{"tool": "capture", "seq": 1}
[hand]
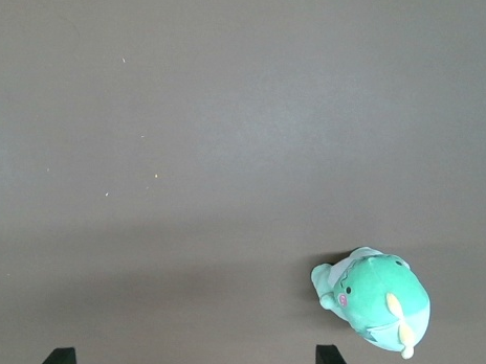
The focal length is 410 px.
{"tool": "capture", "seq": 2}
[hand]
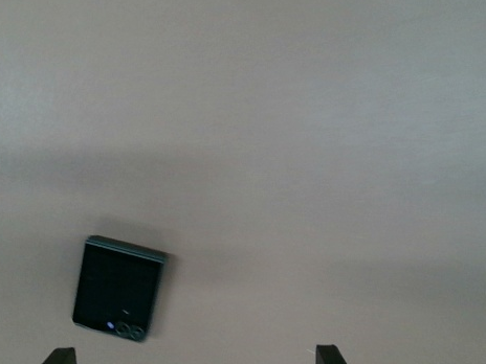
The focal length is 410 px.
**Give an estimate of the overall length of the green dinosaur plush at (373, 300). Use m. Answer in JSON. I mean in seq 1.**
{"result_m": 0.147}

